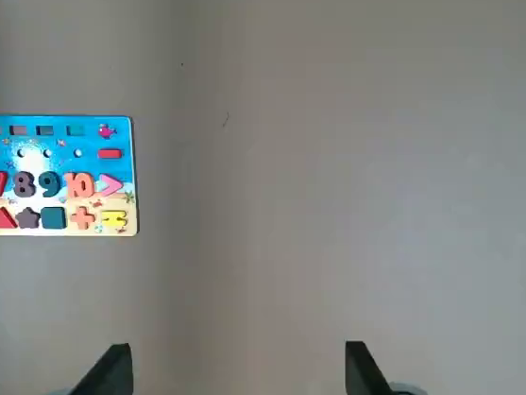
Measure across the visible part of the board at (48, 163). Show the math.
Physical size ≈ 17.8 cm
Edges: (48, 115), (48, 234)
Size in the image = 234 - 115 = 119 px
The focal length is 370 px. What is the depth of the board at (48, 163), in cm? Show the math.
Distance = focal length · physical size / size in the image = 370 · 17.8 / 119 = 55.3 cm
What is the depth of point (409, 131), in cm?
52.8
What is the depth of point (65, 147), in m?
0.532
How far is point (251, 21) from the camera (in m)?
0.499
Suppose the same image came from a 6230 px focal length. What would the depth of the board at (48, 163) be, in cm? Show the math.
Distance = focal length · physical size / size in the image = 6230 · 17.8 / 119 = 931.9 cm
